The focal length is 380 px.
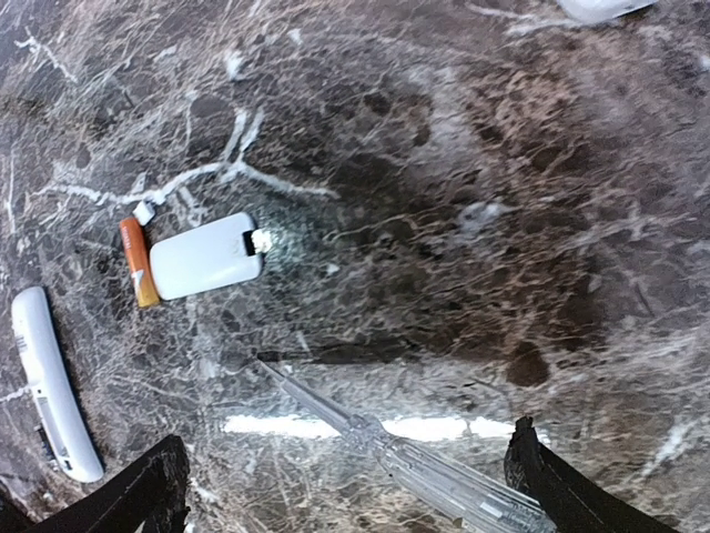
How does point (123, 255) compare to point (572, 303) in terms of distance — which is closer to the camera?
point (572, 303)

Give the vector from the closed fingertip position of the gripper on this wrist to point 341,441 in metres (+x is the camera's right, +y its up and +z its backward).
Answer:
(-0.002, -0.019, -0.051)

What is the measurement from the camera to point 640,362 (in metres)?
0.105

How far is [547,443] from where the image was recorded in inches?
4.67

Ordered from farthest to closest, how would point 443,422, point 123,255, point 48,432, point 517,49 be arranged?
point 48,432
point 123,255
point 443,422
point 517,49

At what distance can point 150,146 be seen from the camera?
0.163m

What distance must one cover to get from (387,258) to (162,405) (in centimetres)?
14.2

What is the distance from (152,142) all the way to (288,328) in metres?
0.112

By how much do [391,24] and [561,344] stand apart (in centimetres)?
13.1

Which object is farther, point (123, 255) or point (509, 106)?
point (123, 255)

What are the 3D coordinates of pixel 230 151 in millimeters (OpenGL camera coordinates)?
(-48, 48, -148)

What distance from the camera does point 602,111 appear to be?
0.337ft

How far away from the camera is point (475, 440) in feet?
0.418

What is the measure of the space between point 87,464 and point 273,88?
0.854ft

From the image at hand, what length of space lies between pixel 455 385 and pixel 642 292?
7.6 cm

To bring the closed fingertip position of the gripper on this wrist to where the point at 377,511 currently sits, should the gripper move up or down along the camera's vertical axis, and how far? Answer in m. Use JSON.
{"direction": "down", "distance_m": 0.055}

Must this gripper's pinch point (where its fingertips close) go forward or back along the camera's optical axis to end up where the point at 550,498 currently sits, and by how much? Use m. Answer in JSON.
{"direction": "back", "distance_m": 0.027}

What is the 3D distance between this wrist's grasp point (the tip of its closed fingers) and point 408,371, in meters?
0.048

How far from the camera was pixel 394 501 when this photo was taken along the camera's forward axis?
0.140 meters

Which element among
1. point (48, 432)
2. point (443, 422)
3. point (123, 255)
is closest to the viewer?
point (443, 422)

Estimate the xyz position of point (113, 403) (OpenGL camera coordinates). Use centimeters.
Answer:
(-14.0, -8.3, -19.2)

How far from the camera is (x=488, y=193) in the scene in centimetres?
11.9

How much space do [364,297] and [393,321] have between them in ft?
0.044

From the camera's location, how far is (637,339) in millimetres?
106

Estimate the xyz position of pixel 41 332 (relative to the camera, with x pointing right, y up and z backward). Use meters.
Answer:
(-0.199, -0.043, -0.192)

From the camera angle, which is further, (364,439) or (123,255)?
(123,255)

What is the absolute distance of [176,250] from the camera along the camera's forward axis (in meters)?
0.159
